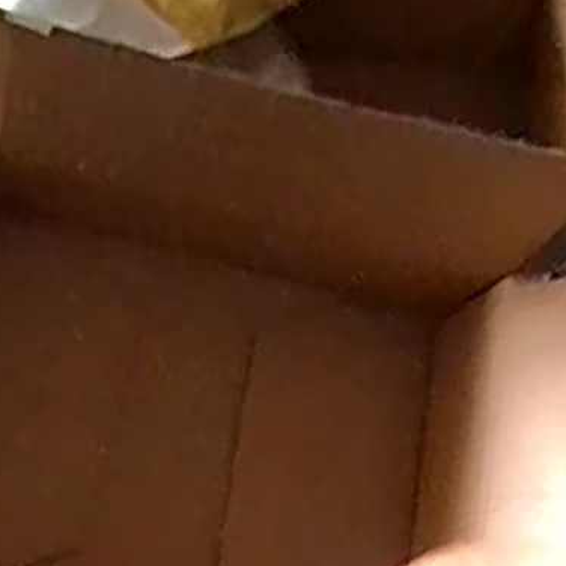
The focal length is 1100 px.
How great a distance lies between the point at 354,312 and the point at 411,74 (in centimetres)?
20.8

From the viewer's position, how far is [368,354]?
2.078ft

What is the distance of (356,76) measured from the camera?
2.395ft

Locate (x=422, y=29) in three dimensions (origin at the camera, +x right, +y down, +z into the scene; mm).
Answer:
(89, -164, 734)

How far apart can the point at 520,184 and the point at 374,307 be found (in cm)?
10.2

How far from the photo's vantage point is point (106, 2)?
60.6 cm

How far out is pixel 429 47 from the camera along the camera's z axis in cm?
74.5

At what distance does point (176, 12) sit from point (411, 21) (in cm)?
17.7

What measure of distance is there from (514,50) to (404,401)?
0.274 meters

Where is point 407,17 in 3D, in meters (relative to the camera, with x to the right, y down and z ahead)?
(0.078, -0.169, 0.722)

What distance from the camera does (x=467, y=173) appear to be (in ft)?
1.957

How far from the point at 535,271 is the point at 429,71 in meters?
0.240

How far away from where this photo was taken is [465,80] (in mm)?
774

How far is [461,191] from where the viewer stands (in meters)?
0.601

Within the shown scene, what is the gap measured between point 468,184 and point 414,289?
6.5cm

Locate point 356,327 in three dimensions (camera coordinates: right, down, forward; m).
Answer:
(0.041, 0.025, 0.623)

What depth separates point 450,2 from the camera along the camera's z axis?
0.730m

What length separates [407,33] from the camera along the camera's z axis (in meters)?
0.729
